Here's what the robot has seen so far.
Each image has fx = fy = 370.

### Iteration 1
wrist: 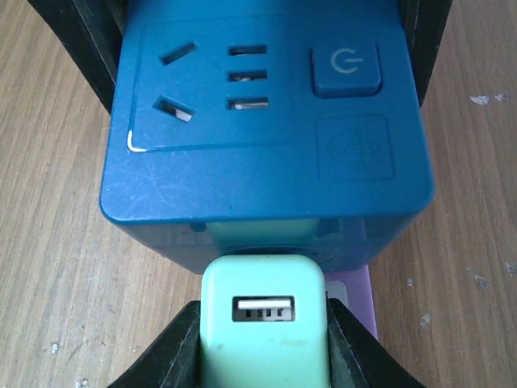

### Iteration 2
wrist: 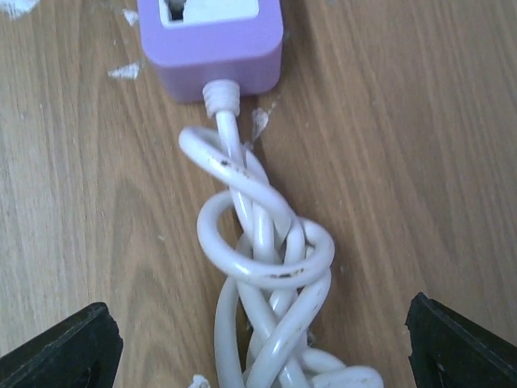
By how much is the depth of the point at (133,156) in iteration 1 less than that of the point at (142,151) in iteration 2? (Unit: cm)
8.3 centimeters

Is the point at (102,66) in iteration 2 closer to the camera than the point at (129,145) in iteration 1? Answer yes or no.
No

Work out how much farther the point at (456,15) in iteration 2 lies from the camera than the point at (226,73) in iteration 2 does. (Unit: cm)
4.6 centimeters

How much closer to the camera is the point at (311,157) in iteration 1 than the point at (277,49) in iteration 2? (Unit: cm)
6.1 centimeters

